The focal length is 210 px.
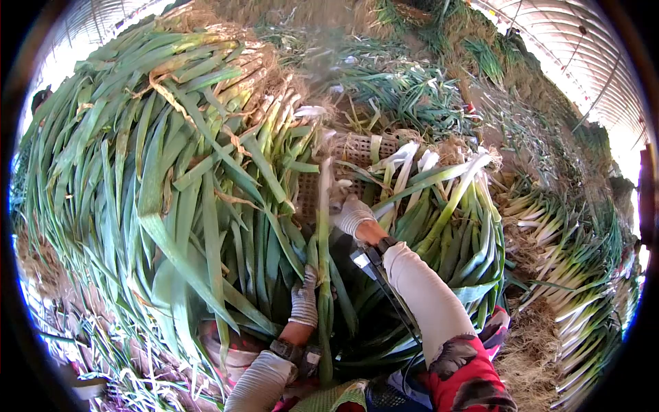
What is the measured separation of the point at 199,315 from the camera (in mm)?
298

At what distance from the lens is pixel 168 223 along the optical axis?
247mm

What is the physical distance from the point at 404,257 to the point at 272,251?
0.866ft

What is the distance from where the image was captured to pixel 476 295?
34.0cm

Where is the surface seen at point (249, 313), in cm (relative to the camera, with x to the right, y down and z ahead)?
(-15.2, 21.2, 32.3)

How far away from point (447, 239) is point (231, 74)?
0.61m

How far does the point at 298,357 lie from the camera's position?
30.3 cm

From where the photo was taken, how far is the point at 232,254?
0.37m

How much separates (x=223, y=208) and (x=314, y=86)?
1173 mm

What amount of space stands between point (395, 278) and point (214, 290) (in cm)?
31.9

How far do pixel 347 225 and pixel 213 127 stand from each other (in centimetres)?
37.2

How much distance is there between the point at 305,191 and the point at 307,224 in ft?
0.33

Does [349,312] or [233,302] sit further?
[349,312]

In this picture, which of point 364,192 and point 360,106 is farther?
point 360,106

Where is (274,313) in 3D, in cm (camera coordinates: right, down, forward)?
(-13.0, 25.9, 41.1)

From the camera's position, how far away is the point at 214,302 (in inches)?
10.23

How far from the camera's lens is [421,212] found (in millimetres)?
543

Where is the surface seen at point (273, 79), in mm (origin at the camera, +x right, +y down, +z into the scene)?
(-204, -405, 622)

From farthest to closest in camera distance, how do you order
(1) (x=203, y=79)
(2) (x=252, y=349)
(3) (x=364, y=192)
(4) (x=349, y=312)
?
1. (3) (x=364, y=192)
2. (4) (x=349, y=312)
3. (2) (x=252, y=349)
4. (1) (x=203, y=79)

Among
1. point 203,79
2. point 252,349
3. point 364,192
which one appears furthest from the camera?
point 364,192

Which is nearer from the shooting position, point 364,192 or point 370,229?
point 370,229

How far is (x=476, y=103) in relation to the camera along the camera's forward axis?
143.7cm

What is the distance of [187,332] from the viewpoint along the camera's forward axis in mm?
240
